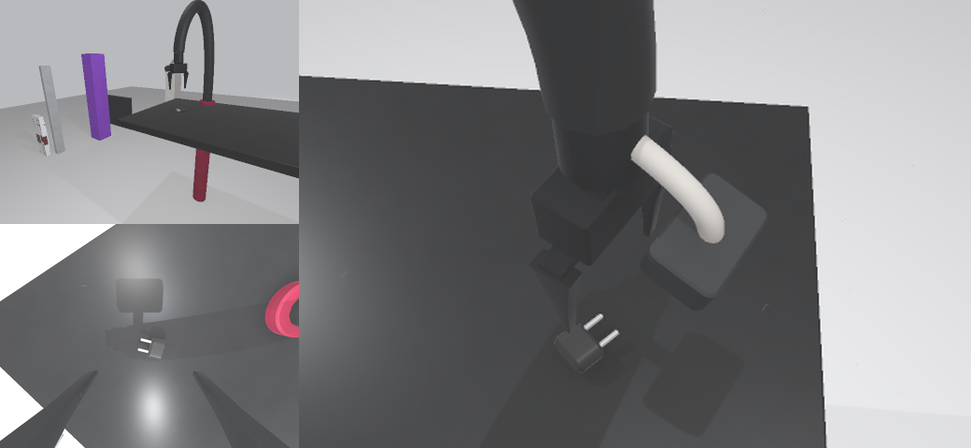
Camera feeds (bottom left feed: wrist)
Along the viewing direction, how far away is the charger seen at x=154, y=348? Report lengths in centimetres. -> 19.7 centimetres
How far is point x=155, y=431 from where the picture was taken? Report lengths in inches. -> 11.0 inches
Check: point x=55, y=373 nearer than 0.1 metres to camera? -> no
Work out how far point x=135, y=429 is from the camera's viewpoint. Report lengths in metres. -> 0.276 metres
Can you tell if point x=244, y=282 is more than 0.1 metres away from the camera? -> yes
